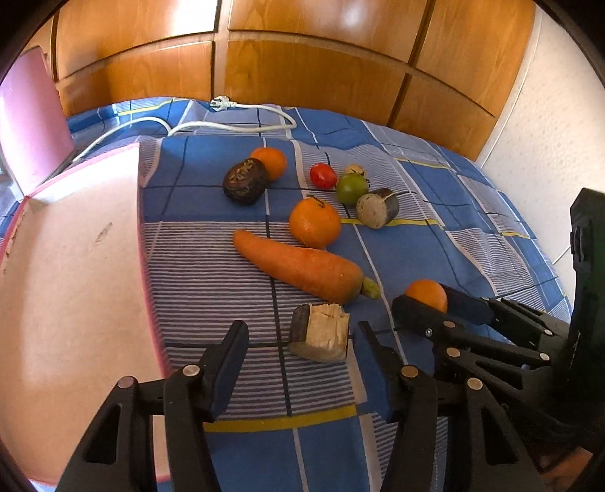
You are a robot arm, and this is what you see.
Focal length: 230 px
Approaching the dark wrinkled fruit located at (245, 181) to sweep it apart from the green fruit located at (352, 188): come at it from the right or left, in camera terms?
right
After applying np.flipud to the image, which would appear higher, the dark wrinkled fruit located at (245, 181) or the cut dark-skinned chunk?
the cut dark-skinned chunk
